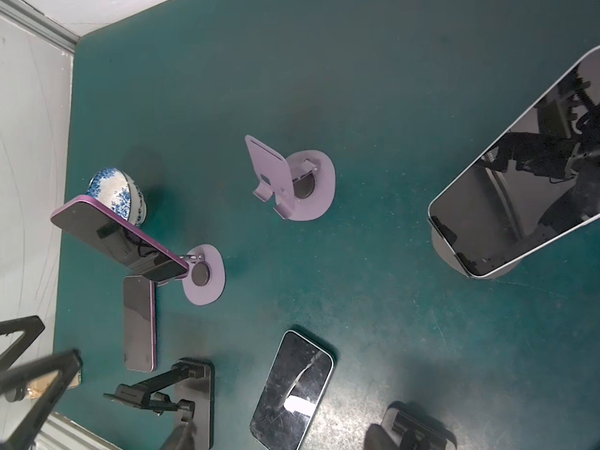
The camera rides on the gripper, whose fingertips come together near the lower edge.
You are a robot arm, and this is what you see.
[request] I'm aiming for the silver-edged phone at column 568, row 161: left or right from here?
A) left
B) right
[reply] B
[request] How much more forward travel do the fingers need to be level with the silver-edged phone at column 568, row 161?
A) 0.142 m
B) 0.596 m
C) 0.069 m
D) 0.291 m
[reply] A
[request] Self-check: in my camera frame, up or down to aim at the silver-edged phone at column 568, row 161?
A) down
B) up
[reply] B
